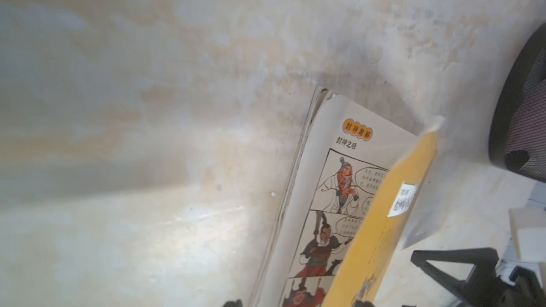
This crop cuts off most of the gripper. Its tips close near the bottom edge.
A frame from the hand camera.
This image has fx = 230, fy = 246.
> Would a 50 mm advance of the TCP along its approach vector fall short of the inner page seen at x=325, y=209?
yes
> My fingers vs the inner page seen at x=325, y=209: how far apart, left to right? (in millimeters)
My estimate is 29 mm right.
